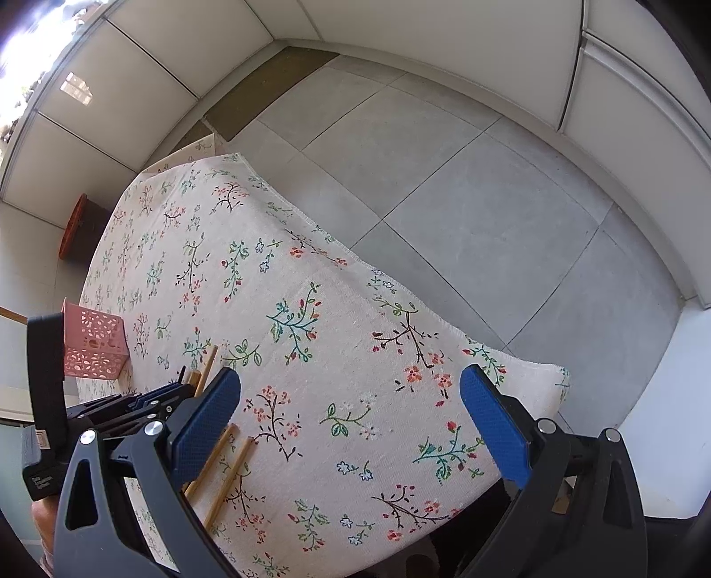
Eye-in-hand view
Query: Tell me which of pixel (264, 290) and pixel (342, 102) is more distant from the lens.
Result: pixel (342, 102)
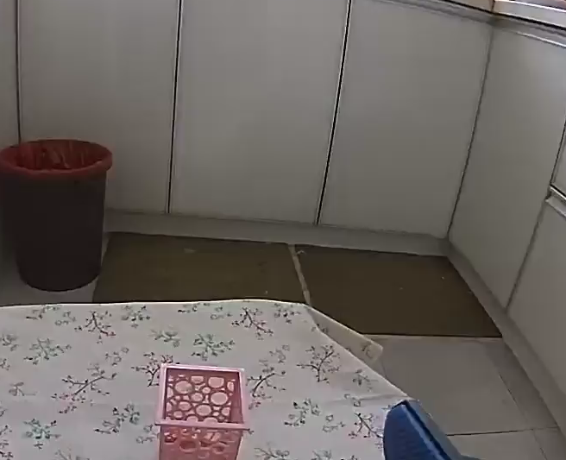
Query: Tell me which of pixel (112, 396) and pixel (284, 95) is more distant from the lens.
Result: pixel (284, 95)
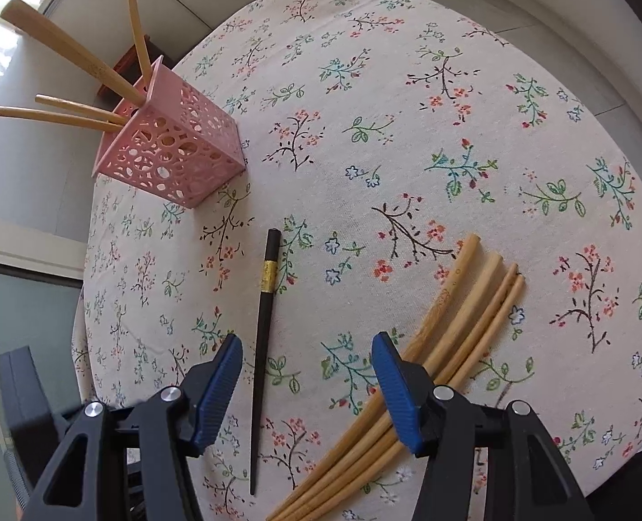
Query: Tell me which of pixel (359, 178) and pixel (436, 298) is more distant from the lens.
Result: pixel (359, 178)
